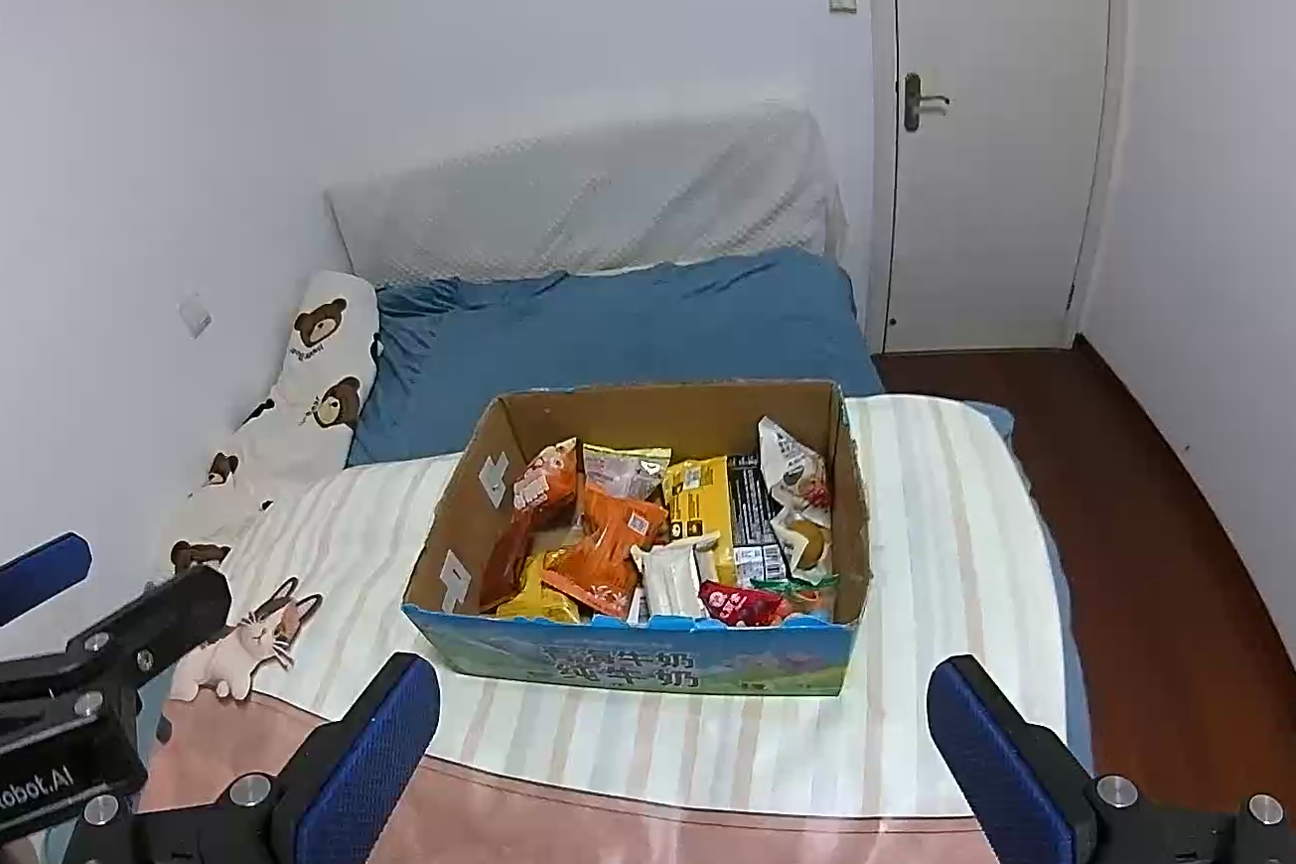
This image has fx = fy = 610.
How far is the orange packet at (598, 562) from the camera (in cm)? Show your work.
True size ≈ 9.5 cm
Opposite edges: (582, 603), (625, 499)
Apparent size = √((625 − 582)² + (603 − 499)²) = 113 px
Distance = focal length × true size / apparent size = 610 × 9.5 / 113 = 51.3 cm
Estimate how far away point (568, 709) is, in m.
0.454
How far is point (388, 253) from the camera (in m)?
1.690
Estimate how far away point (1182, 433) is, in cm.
155.8
